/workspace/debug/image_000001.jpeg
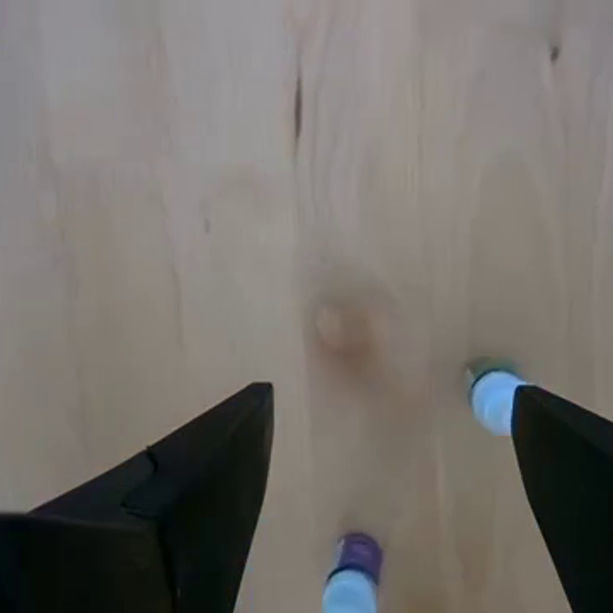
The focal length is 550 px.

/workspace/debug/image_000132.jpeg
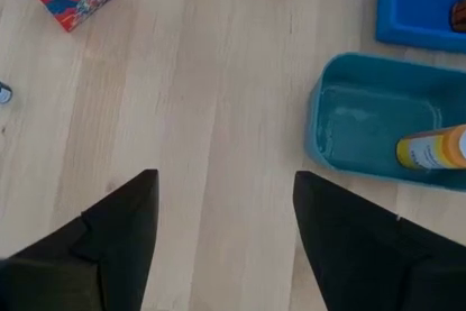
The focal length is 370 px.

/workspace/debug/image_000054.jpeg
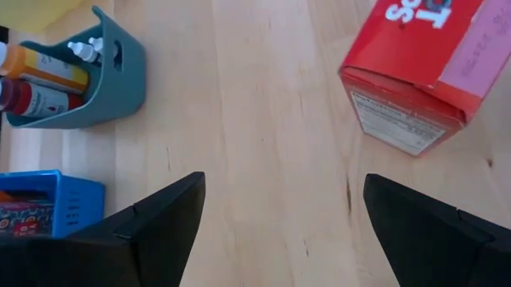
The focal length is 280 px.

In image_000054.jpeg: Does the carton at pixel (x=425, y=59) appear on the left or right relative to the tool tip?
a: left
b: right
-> b
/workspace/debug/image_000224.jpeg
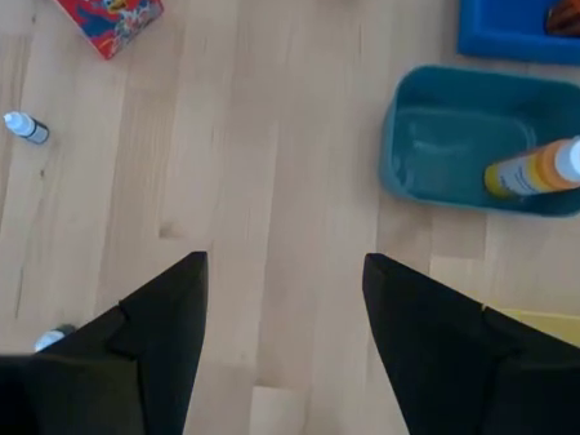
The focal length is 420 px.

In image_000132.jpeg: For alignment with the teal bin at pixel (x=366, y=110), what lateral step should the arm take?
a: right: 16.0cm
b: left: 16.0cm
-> a
